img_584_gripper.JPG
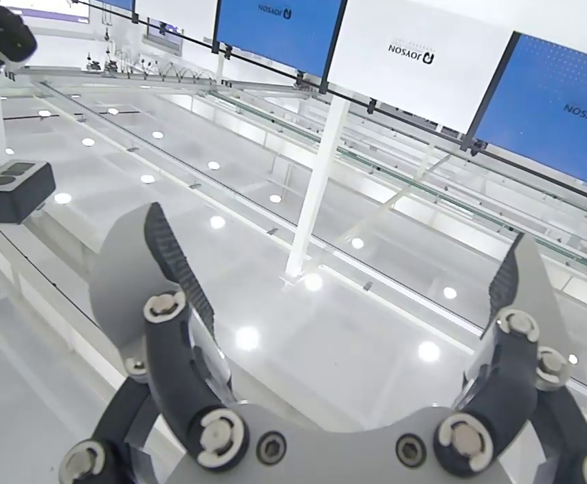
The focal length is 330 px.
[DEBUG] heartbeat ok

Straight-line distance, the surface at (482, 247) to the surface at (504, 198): 99 cm.
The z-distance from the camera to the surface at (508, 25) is 30 cm.
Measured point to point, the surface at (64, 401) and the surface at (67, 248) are 271 cm apart.
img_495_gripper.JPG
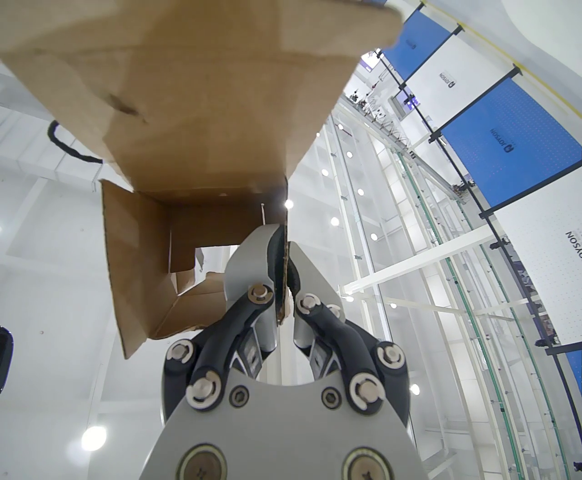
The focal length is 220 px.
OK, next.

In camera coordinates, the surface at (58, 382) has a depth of 357 cm.
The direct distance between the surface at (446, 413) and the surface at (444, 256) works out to 388 cm.
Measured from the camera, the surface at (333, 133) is 662 cm away.
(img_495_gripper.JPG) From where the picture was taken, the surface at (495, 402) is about 390 cm away.
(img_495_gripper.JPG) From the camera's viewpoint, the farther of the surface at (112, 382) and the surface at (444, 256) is the surface at (112, 382).
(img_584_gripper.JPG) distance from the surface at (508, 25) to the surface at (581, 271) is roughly 626 cm
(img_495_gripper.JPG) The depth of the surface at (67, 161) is 490 cm.
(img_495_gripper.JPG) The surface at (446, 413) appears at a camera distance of 422 cm.
